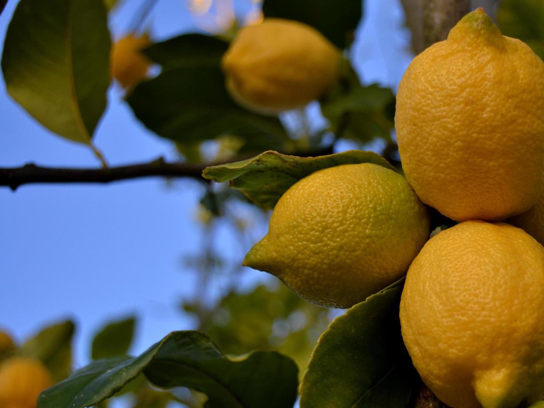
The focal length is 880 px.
### Say whether the lemon seen at <478, 123> is located less than 64 centimeters from the camera that shot this.
yes

### Compute the norm of the vector from the leaf seen at <281, 172> to the lemon cluster seen at <494, 238>.
about 10.7 centimeters

### Does pixel <513, 306> sit beyond the 10 centimeters mark from the camera?
yes

### Give me the depth of the leaf seen at <281, 172>.
about 40.0 centimeters

### the depth at the lemon cluster seen at <494, 238>?
about 34.9 centimeters

### How much distance lies between pixel <513, 306> and the lemon seen at <478, 123>, point to point?
about 7.5 centimeters

### quick check: pixel <264, 181> or pixel <464, 240> closer to cam?
pixel <464, 240>

